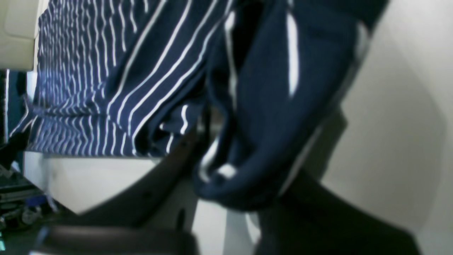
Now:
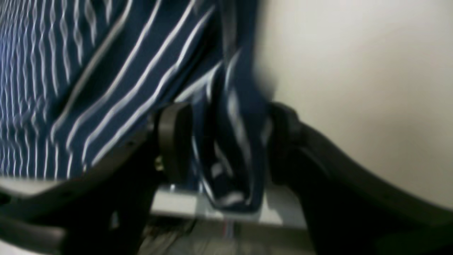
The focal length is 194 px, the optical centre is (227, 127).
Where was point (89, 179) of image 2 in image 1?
on the gripper
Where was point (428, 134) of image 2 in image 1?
out of view
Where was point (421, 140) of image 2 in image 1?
out of view
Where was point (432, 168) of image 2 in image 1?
out of view
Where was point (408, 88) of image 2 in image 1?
out of view
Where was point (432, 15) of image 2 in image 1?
out of view
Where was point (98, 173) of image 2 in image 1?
on the gripper
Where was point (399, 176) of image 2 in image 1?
out of view
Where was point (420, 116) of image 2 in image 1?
out of view
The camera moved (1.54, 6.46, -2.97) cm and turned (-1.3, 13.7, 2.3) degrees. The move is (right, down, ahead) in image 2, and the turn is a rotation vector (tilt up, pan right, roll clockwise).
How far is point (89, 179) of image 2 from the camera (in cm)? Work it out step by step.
In image 1: it moves with the camera, so can't triangulate
Depth: about 6.1 cm
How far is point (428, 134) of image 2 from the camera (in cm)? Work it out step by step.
In image 1: out of view, so can't triangulate
Depth: about 11.4 cm
